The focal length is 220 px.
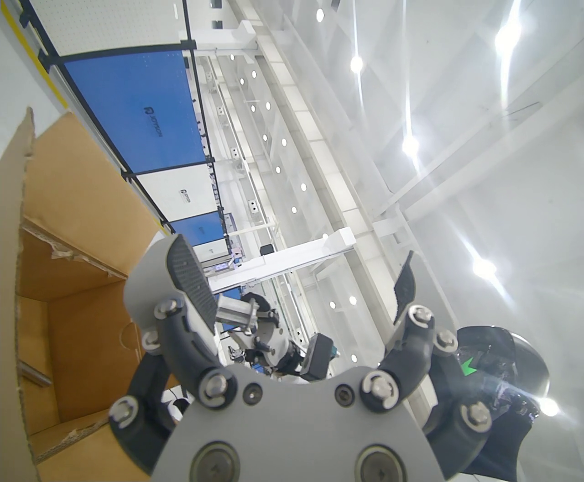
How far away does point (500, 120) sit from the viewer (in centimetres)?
275.3

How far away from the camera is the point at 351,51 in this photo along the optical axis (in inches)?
173.57

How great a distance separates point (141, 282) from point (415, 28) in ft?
16.579

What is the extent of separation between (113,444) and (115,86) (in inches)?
101.08

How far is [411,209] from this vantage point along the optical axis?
4362 mm

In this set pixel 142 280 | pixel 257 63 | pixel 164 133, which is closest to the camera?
pixel 142 280

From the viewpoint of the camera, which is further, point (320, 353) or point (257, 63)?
point (257, 63)

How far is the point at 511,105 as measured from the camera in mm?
2585

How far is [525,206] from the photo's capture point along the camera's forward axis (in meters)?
2.778

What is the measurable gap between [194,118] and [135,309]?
2.832m

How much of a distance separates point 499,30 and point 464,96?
890 mm

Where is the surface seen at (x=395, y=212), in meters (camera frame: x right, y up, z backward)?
(2.097, 0.608, -4.681)

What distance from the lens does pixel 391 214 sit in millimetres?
4806

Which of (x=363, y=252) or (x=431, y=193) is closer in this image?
(x=431, y=193)

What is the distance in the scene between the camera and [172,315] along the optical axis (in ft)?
0.250

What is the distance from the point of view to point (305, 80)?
5800 mm

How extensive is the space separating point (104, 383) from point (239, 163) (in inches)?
288.70

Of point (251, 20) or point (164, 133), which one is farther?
point (251, 20)

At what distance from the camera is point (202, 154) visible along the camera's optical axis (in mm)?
2810

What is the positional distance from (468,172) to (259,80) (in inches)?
263.90

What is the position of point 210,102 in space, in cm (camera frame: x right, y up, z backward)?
(-291.1, 462.2, -707.6)

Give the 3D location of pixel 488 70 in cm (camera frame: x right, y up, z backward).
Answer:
(256.2, 230.2, -263.6)

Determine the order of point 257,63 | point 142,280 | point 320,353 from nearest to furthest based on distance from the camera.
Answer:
point 142,280, point 320,353, point 257,63
